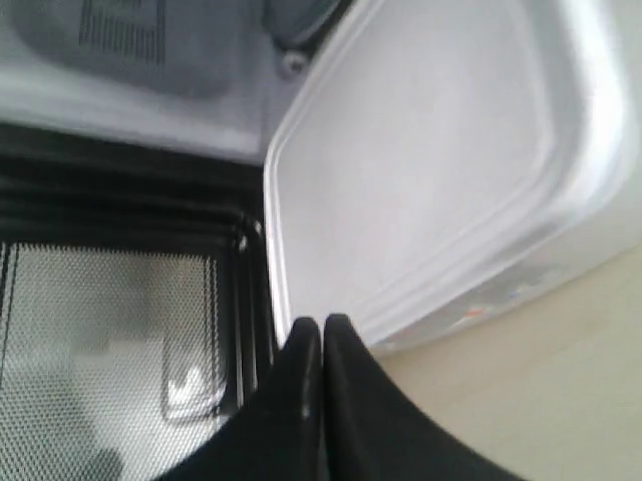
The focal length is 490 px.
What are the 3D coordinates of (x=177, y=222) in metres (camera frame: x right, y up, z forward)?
(-0.088, -0.001, 0.303)

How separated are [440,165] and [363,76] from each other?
0.231 ft

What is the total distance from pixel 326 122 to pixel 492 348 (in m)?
0.129

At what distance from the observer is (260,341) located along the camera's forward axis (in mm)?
301

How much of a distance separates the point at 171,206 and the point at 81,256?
2.17 inches

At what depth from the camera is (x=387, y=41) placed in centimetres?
20.3

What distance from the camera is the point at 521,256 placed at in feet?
0.464

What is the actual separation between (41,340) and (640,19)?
10.96 inches

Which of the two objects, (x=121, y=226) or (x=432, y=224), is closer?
(x=432, y=224)

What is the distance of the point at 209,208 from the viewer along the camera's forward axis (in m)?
0.308

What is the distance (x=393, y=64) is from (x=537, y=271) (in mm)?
95

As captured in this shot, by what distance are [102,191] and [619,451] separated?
266mm

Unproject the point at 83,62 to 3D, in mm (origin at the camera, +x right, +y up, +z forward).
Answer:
(-145, 98, 306)

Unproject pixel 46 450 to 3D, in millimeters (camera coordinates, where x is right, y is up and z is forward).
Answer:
(-131, -110, 239)

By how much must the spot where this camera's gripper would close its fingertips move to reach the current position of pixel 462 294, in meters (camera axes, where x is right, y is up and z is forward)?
(0.044, 0.011, 0.039)

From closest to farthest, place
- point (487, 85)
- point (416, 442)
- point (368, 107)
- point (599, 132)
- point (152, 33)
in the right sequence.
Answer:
point (416, 442) → point (599, 132) → point (487, 85) → point (368, 107) → point (152, 33)

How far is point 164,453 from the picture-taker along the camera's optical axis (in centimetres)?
26.1

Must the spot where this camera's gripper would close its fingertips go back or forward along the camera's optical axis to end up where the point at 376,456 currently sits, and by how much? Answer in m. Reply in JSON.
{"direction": "back", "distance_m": 0.056}

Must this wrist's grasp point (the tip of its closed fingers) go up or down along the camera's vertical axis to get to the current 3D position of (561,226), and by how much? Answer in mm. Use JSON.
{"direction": "up", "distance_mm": 32}

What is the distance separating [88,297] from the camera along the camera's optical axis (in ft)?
0.891

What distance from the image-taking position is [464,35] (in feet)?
0.534

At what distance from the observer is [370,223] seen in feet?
0.663

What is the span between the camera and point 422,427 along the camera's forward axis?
0.238 ft

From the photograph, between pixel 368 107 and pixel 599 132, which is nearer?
pixel 599 132

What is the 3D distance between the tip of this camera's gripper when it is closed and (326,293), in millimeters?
106

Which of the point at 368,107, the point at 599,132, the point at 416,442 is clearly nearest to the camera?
the point at 416,442
